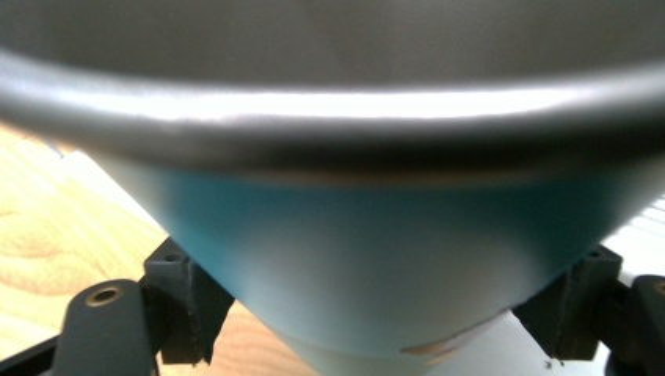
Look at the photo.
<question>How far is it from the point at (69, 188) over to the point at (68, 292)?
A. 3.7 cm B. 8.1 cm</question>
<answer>B</answer>
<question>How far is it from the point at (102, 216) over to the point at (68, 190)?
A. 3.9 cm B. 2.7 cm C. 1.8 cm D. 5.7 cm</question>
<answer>A</answer>
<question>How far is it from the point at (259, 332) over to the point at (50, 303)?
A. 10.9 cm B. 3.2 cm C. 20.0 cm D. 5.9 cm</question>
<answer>A</answer>
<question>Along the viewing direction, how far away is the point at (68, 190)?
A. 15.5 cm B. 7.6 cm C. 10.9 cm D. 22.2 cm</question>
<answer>D</answer>
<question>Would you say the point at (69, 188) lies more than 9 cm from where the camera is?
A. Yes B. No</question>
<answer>A</answer>
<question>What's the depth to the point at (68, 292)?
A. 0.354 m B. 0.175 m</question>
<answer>B</answer>
